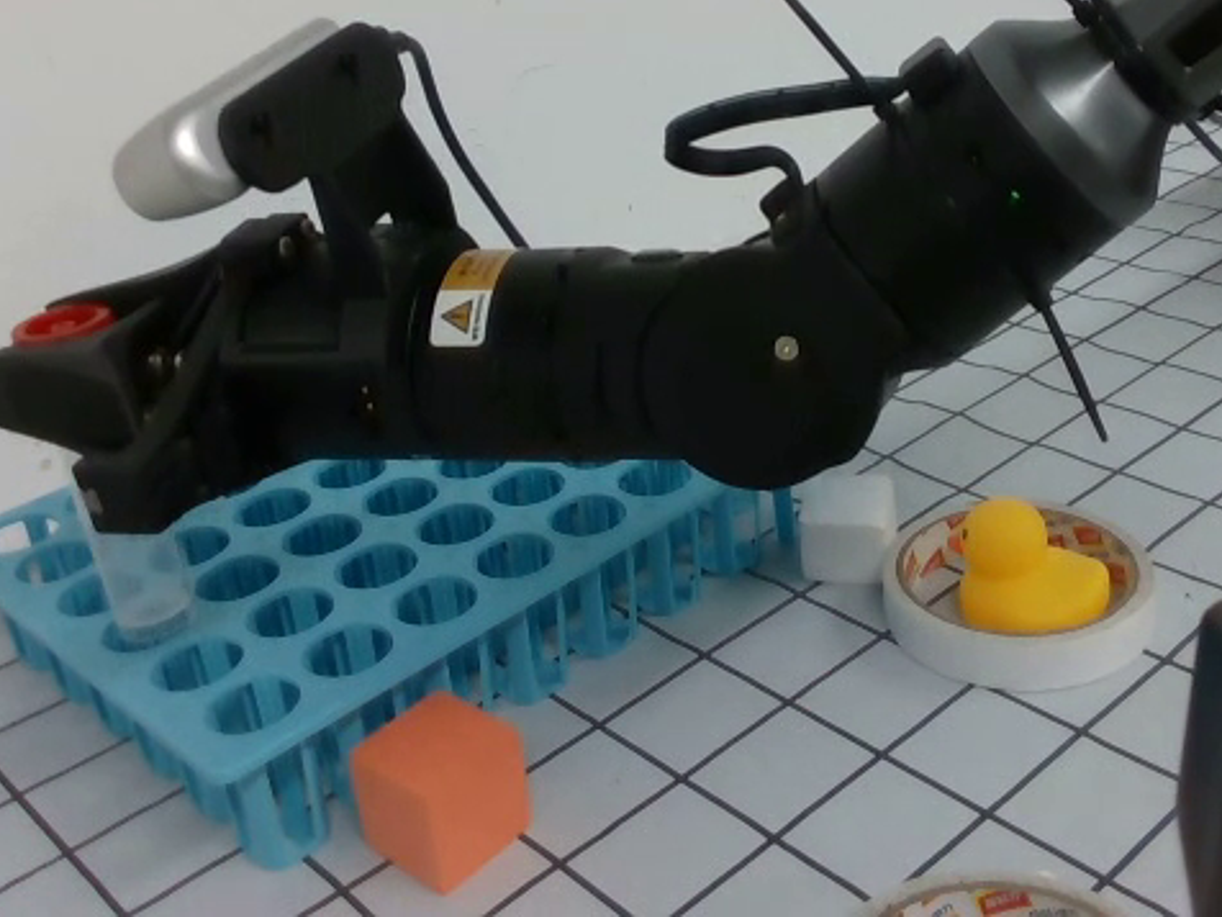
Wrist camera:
far object the duck vs the orange cube at x=442, y=802:
The duck.
width across the orange cube at x=442, y=802:
5.2 centimetres.
the duck span across:
4.7 centimetres.
